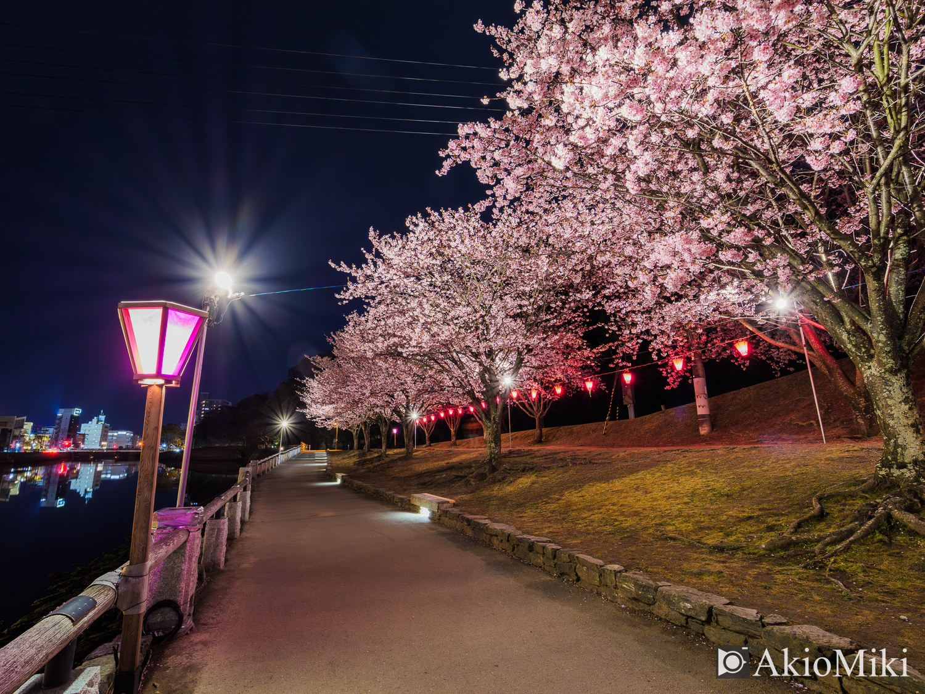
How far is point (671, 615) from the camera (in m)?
4.82
